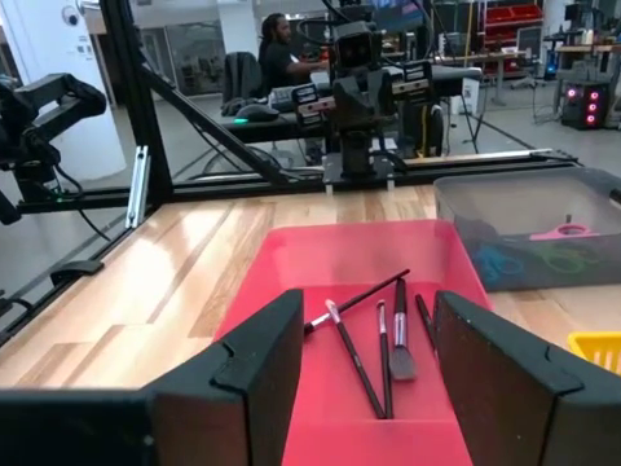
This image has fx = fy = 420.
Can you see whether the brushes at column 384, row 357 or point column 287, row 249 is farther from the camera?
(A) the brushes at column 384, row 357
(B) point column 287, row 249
(B) point column 287, row 249
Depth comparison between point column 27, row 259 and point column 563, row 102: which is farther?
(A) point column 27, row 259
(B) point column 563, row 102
(B) point column 563, row 102
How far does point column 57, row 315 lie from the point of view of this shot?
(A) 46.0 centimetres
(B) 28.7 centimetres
(A) 46.0 centimetres
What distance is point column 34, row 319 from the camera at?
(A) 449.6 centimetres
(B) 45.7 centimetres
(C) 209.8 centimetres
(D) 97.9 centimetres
(B) 45.7 centimetres
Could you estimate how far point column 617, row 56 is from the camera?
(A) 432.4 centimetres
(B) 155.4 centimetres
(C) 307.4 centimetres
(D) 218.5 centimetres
(A) 432.4 centimetres
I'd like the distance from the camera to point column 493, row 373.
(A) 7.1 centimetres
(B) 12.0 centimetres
(A) 7.1 centimetres
